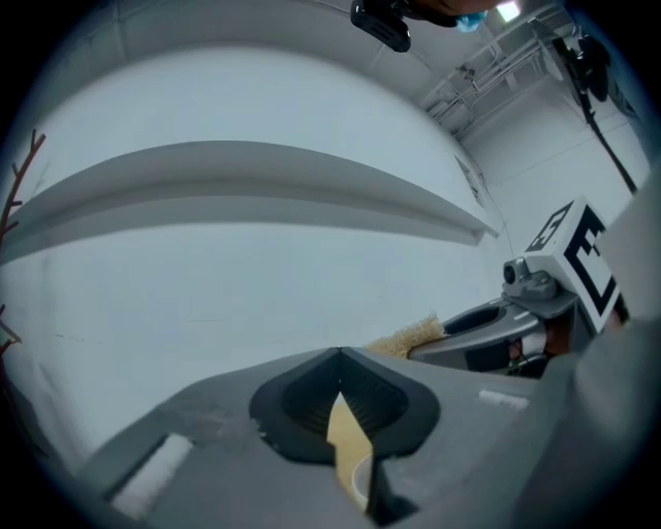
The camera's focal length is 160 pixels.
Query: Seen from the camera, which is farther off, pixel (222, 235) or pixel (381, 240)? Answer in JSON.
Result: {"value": "pixel (381, 240)"}
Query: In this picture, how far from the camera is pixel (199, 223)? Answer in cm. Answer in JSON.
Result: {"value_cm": 35.6}
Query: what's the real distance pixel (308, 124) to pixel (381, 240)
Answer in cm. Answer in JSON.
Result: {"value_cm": 49.4}
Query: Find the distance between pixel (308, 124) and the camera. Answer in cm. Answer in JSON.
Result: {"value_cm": 38.5}
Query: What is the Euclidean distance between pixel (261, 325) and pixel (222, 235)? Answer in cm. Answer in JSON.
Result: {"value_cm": 27.6}
